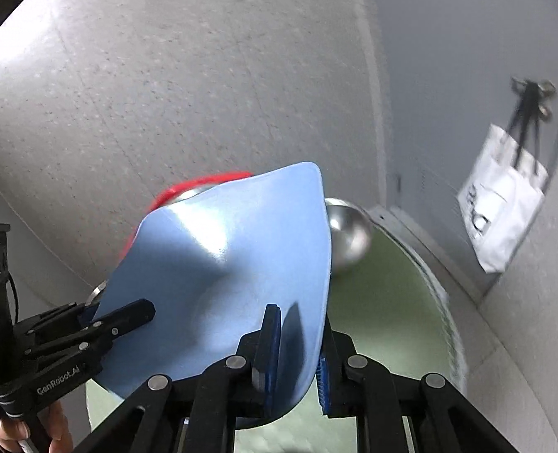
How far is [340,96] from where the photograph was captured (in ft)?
3.506

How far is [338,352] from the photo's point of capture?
0.077 metres

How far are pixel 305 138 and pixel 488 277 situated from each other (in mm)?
1080

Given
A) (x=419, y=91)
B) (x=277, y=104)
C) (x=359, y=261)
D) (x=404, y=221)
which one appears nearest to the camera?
(x=359, y=261)

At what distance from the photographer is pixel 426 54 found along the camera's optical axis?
0.657 metres

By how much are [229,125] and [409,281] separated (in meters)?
0.976

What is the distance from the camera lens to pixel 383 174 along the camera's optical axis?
142.8 centimetres

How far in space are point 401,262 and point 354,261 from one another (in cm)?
6.3

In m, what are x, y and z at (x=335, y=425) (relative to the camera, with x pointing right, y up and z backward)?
(0.056, -0.205, -0.197)

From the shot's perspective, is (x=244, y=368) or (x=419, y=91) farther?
(x=419, y=91)

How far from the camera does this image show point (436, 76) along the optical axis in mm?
682

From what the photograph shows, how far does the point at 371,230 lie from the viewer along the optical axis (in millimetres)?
296

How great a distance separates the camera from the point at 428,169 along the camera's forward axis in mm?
1034

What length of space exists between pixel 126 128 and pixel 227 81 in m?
0.457

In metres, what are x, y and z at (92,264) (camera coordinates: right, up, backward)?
(-1.106, -0.189, -1.186)

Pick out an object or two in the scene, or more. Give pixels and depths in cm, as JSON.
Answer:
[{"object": "white tote bag", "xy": [502, 210], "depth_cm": 52.1}, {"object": "green checked cloth", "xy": [390, 306], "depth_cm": 26.7}]

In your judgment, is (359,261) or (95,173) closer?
(359,261)

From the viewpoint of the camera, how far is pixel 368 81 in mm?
1042
